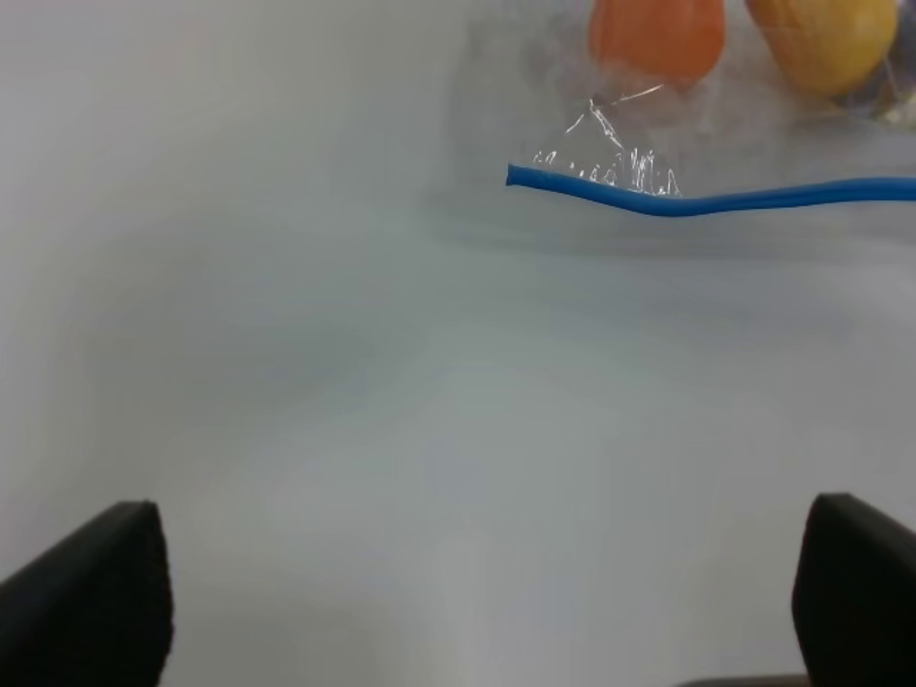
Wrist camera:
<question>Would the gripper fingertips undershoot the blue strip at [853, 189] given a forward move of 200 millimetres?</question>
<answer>Yes.</answer>
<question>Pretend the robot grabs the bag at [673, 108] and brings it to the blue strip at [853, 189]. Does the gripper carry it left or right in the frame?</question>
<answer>Right.</answer>
